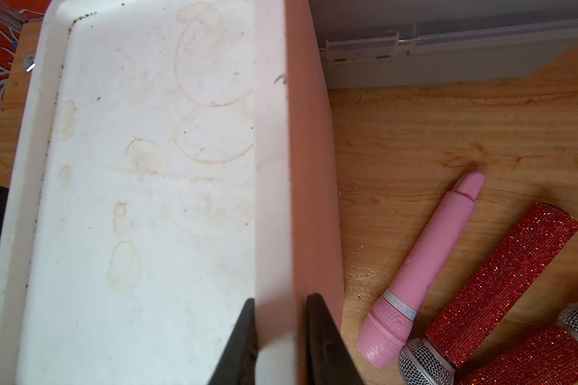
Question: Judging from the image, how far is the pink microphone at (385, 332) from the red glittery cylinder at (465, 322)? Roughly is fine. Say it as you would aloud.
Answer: Three inches

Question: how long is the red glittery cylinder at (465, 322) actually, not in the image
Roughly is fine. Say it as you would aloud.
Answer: Seven inches

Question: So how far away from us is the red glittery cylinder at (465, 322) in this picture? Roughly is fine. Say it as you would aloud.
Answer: Ten inches

